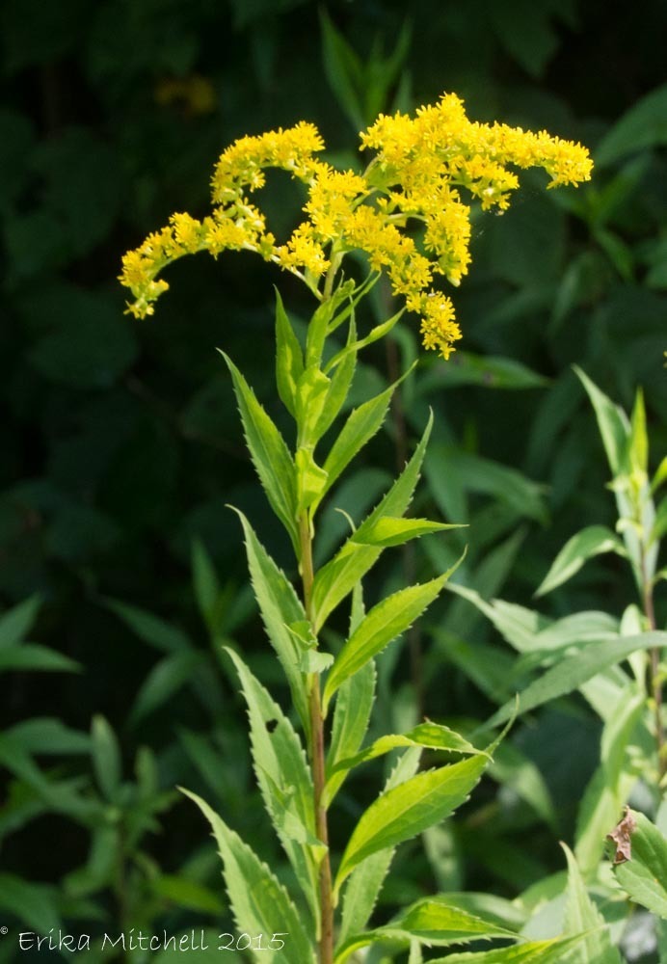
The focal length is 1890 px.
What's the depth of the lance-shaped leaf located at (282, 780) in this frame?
roughly 0.598 meters
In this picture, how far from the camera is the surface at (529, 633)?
roughly 0.775 meters
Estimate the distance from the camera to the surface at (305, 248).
roughly 0.546 meters
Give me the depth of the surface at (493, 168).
roughly 0.574 meters
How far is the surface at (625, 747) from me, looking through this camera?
roughly 0.738 meters
